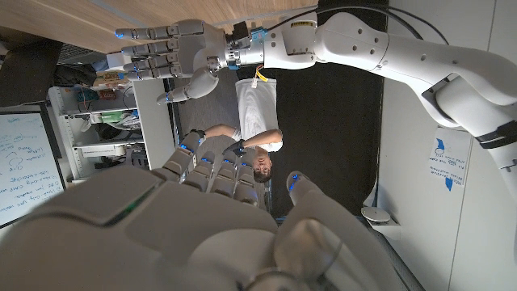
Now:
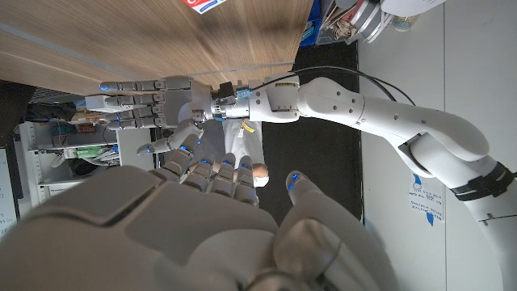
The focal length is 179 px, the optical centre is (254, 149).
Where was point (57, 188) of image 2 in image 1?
[89, 150]
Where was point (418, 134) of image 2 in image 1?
[446, 79]
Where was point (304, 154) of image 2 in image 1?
[319, 120]
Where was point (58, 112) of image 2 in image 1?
[81, 77]
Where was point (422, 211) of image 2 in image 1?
[441, 176]
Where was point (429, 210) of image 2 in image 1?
[449, 175]
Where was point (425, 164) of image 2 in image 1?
[450, 112]
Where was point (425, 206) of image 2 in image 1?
[445, 171]
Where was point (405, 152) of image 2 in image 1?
[429, 99]
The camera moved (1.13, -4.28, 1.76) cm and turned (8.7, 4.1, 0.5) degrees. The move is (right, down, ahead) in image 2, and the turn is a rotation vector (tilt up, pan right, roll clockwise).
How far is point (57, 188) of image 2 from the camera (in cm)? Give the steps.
Match in image 1: (89, 150)
Lens distortion: small
With the camera's turn undone = (89, 150) rotated by (-8.7, -4.1, -0.5) degrees = (61, 180)
Parallax in y = 180 − 188 = -8 px, too small to triangulate
Estimated depth ≈ 159.9 cm
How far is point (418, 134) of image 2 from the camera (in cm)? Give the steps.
Match in image 1: (446, 79)
Lens distortion: small, but non-square pixels can throw off triangulation
Estimated depth ≈ 33.7 cm
